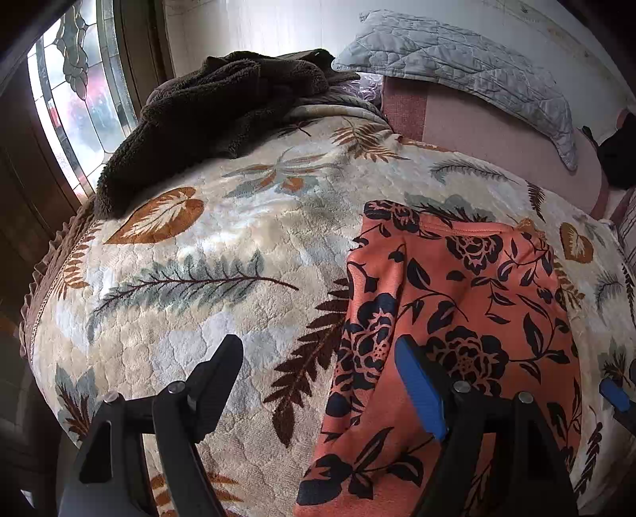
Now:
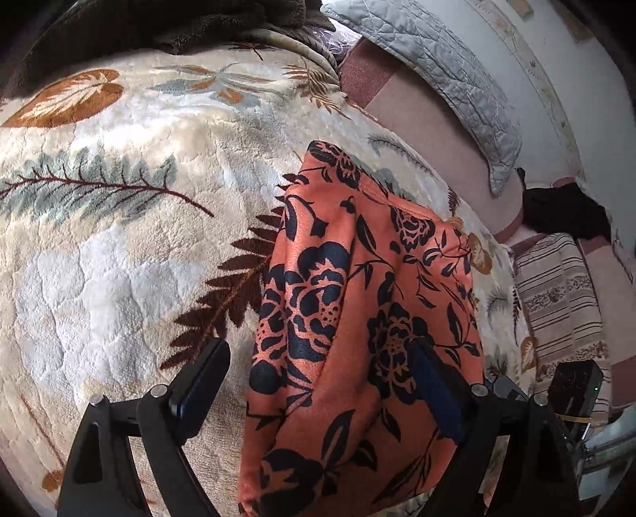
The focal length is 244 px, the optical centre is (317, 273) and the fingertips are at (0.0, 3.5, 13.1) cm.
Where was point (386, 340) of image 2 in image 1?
[456, 360]
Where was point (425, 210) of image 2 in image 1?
[494, 224]
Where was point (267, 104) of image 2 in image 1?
[325, 180]
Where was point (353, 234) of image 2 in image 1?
[401, 280]
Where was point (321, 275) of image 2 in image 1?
[377, 322]
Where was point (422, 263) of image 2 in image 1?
[497, 280]
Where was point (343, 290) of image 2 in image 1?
[391, 329]
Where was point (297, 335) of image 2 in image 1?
[356, 371]
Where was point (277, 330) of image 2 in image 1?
[348, 369]
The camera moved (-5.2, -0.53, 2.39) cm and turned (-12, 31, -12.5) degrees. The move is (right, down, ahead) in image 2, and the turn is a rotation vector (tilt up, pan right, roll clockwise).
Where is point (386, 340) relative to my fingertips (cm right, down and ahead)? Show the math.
Same point in image 1: (456, 360)
Lens distortion: too large to triangulate
Estimated depth ≈ 14.0 cm
Right of the camera ≈ 4.2 cm
Down from the camera ≈ 4.0 cm
Offset = (right, down, depth) − fingertips = (4.2, 4.0, 14.0) − (0.0, 3.5, 13.1) = (4.2, 0.5, 0.9) cm
If I closed now, would that point be between the fingertips? maybe
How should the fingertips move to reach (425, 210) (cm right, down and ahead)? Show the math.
Same point in image 1: (494, 224)
Lens distortion: too large to triangulate
Estimated depth ≈ 25.6 cm
Right of the camera ≈ 12.6 cm
Down from the camera ≈ -7.3 cm
Offset = (right, down, depth) − fingertips = (12.6, -7.3, 25.6) − (0.0, 3.5, 13.1) = (12.6, -10.8, 12.5) cm
If I closed now, would that point be between the fingertips? no
